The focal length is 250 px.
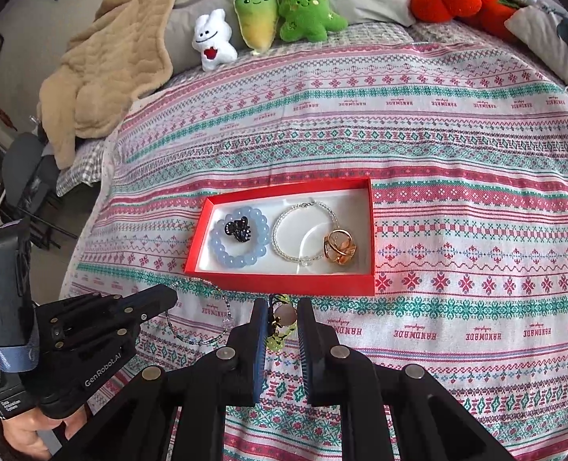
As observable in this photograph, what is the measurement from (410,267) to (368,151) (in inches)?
5.75

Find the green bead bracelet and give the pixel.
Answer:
(277, 339)

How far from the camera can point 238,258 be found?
232 millimetres

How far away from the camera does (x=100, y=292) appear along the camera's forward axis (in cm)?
35.1

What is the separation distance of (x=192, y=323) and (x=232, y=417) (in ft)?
0.398

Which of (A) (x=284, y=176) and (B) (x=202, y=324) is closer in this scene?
(B) (x=202, y=324)

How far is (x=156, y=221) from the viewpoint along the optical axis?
13.78 inches

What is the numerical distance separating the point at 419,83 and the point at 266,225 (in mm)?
320

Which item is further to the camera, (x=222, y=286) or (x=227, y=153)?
(x=227, y=153)

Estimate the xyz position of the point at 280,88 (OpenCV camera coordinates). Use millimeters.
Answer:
(-7, -251, 379)

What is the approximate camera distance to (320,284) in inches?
7.75

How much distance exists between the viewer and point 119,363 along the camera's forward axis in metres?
0.109

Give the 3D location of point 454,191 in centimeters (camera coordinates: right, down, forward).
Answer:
(18.2, -4.5, 21.4)

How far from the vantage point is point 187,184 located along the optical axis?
365 mm

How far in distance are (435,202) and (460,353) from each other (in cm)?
15.5

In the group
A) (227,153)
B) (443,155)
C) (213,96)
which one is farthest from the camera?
(213,96)

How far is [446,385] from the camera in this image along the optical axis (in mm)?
148

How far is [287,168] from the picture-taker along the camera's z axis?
306 mm
